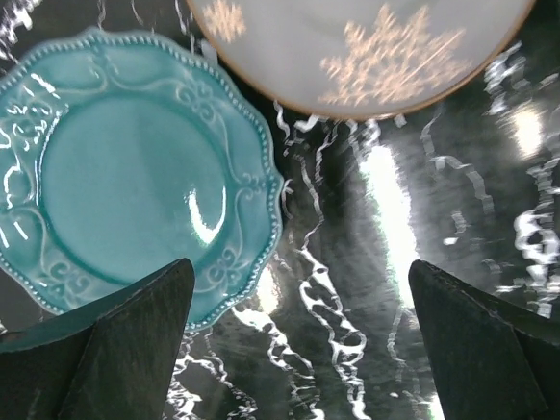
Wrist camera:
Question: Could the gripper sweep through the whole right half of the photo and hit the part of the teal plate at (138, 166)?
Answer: No

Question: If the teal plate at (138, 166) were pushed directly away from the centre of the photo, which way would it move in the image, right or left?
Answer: Left

